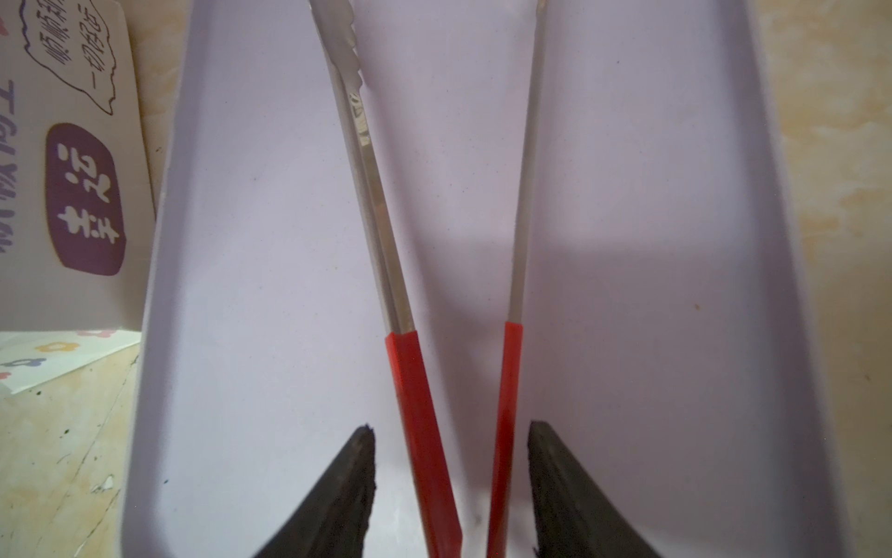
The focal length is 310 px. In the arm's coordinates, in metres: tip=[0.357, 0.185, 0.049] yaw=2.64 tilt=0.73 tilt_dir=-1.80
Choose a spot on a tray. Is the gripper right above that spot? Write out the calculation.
Tray: at (670, 376)
Going straight down, the gripper lands at: (465, 429)
Offset right in the picture ≈ 0.074 m
Offset up in the picture ≈ 0.019 m
Picture right, in the arm's axes = (cos(yaw), sin(yaw)) = (cos(2.64), sin(2.64)) = (-0.877, 0.481)
Picture up, in the arm's axes = (-sin(yaw), cos(yaw)) = (-0.481, -0.877)
Move = offset right × picture right + offset up × picture up = 0.074 × (-0.877, 0.481) + 0.019 × (-0.481, -0.877) = (-0.074, 0.019) m
Goal = tip + move = (0.357, 0.185) + (-0.074, 0.019) = (0.283, 0.204) m
Length of the move = √((-0.074)² + 0.019²) = 0.076 m
Lined up (within 0.02 m)? 0.076 ≥ 0.02, so no
